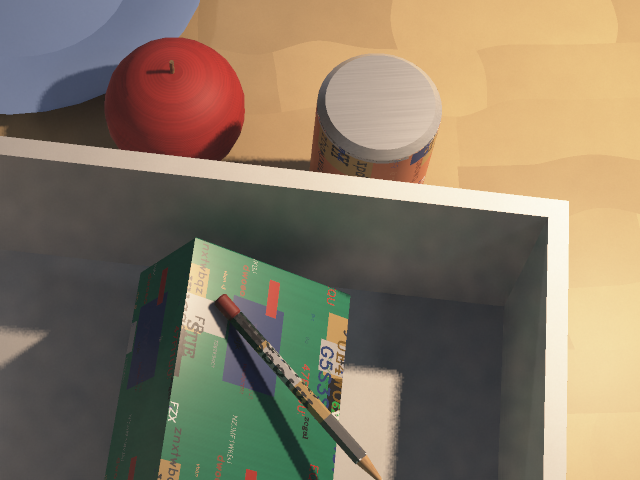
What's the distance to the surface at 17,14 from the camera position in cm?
80.8

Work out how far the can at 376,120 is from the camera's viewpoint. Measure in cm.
65.2

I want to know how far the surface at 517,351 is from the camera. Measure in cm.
68.0

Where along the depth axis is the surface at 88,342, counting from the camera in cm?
71.6

